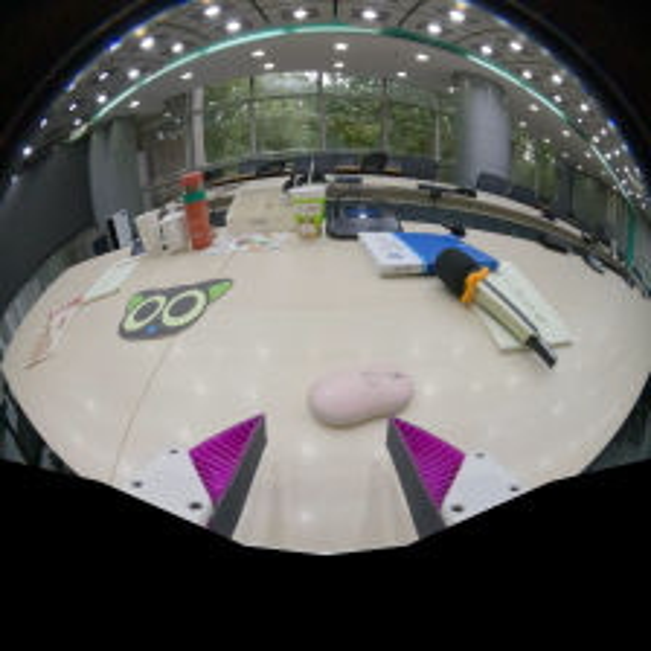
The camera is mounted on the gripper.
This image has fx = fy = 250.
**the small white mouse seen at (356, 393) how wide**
That'd be about 4.7 centimetres.

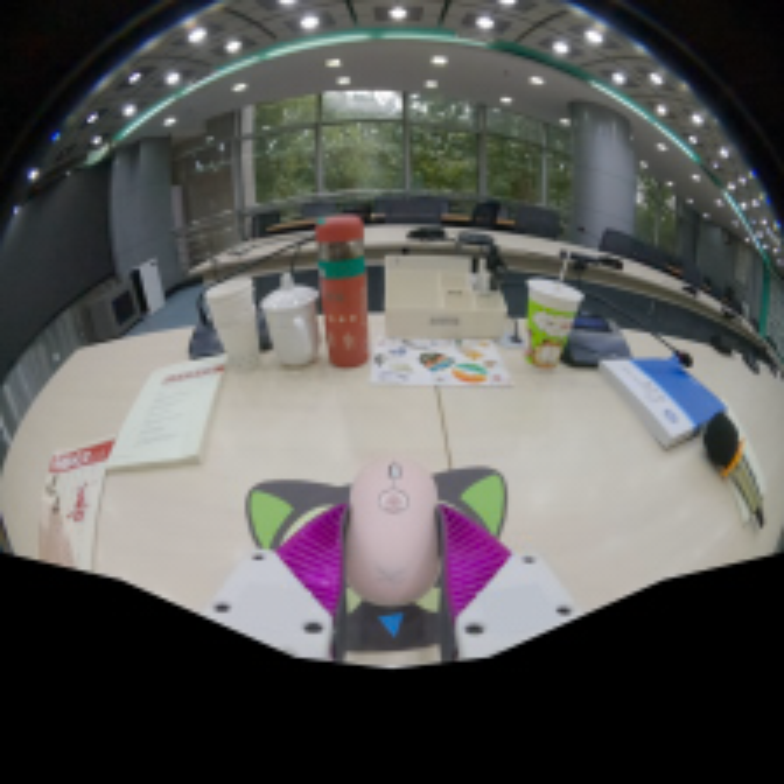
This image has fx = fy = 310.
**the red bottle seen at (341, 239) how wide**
That'd be about 5.8 centimetres.

